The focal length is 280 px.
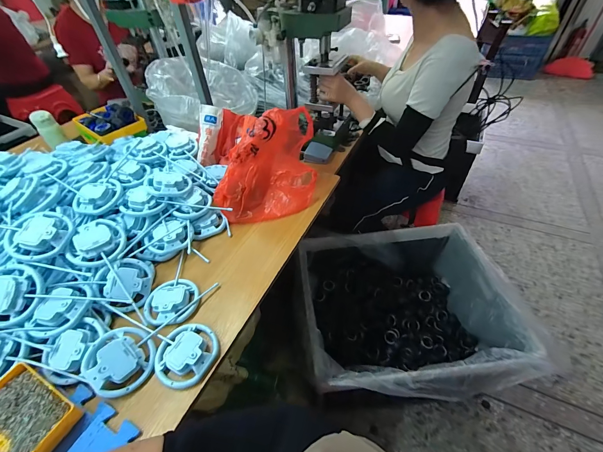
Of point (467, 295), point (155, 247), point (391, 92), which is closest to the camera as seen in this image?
point (155, 247)

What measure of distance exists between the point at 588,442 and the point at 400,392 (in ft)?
3.095

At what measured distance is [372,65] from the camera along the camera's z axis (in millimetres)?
1126

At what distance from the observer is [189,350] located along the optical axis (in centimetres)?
48.0

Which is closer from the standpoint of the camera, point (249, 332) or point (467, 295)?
point (249, 332)

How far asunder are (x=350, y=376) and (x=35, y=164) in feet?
3.145

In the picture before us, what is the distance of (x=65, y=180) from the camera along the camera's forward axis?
668 mm

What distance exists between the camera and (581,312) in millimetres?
1358

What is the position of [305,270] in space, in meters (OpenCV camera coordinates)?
(0.014, 0.162, 1.024)

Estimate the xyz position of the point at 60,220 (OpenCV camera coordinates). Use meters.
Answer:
(-0.490, -0.010, 0.571)

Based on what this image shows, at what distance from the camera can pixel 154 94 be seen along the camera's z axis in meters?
0.917

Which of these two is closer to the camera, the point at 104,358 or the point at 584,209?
the point at 104,358

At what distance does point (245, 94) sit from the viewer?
1054 mm

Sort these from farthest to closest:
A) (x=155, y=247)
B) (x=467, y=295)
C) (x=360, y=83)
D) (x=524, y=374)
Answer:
(x=360, y=83) → (x=467, y=295) → (x=524, y=374) → (x=155, y=247)

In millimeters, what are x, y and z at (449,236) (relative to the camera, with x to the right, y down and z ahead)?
(630, 44, 1197)

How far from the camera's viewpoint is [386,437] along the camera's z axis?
1.075m

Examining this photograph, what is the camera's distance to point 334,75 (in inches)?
34.17

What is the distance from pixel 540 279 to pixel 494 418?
0.847 m

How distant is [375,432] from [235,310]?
91.1 centimetres

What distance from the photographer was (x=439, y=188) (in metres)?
1.151

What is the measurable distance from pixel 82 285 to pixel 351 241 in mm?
842

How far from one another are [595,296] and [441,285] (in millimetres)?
912

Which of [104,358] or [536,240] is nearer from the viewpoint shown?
[104,358]
